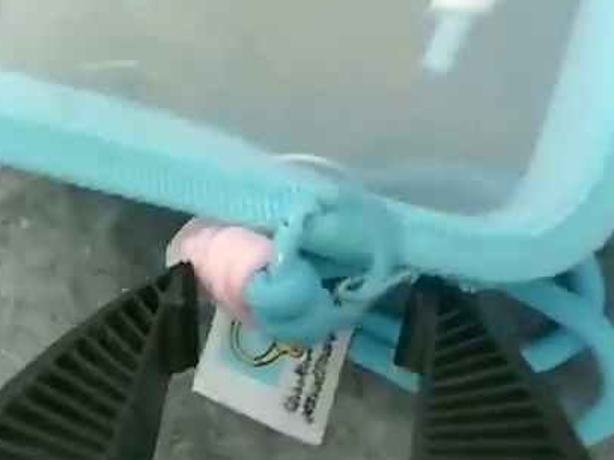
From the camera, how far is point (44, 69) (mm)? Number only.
160
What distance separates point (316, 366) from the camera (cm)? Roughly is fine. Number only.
15
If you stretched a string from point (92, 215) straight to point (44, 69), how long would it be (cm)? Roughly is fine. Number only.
4
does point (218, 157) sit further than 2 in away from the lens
yes
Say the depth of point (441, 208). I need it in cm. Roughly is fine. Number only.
14
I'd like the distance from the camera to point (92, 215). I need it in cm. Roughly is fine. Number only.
16
